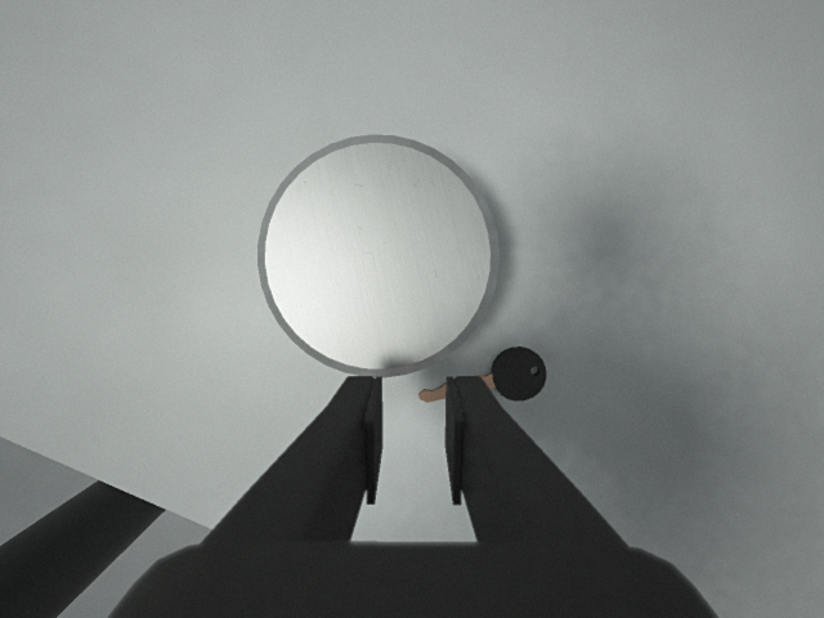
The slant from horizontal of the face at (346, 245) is 0 degrees.
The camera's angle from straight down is 5 degrees.
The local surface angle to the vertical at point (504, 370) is 90 degrees.
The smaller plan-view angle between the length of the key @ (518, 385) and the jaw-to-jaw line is 22 degrees.
